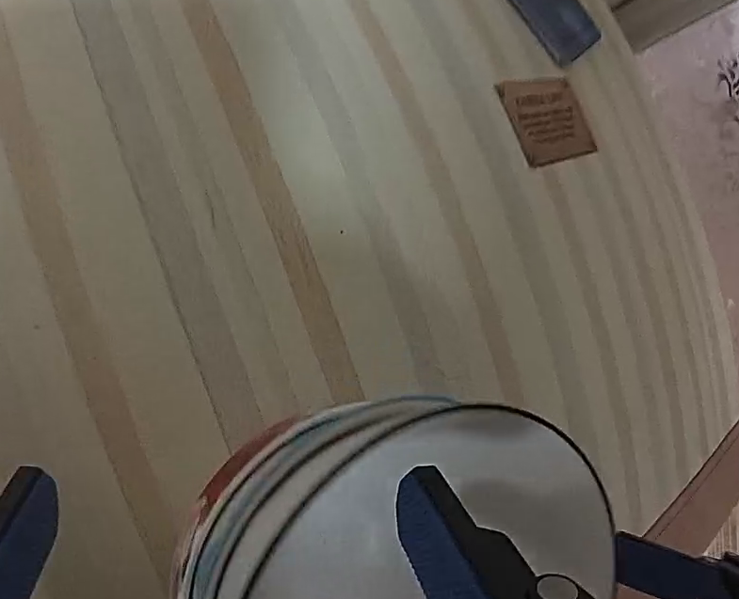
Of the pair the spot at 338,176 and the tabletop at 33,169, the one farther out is the spot at 338,176.
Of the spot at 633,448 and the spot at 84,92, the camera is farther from the spot at 633,448.
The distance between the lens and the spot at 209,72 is 19.8cm.
